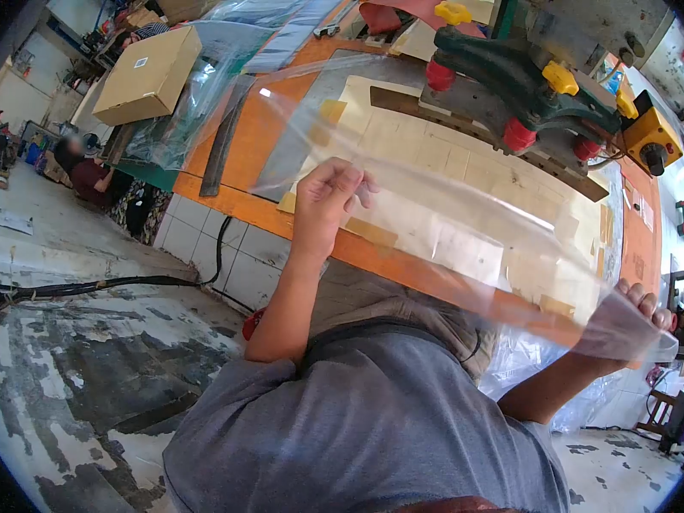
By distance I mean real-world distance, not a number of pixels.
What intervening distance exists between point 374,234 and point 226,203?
0.279 metres

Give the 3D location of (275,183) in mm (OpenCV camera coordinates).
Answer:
(-115, -126, 434)

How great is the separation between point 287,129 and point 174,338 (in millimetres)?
708

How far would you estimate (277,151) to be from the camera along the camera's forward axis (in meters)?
0.443

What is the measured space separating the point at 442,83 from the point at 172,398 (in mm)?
751

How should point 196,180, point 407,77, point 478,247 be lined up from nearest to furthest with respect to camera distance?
point 478,247
point 407,77
point 196,180

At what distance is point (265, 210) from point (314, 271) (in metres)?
0.163

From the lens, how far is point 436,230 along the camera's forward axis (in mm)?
376

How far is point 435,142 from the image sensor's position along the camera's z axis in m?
0.402

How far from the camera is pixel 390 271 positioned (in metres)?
0.392

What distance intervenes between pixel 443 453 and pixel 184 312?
1049 millimetres

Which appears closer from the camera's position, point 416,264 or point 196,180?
point 416,264

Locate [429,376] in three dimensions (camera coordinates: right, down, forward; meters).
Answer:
(0.110, 0.154, 0.297)

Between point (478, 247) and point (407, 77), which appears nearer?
point (478, 247)

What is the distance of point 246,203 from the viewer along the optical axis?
0.441 meters

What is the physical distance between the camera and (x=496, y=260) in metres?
0.356

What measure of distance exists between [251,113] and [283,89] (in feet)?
0.276

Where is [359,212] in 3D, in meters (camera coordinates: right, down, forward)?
(0.026, -0.067, 0.396)

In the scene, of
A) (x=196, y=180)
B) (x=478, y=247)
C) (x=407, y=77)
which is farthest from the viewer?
(x=196, y=180)

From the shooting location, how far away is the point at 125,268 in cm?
84.6

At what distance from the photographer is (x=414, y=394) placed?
25.2cm

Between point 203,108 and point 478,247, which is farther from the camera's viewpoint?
point 203,108

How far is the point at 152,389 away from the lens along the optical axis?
0.409 meters
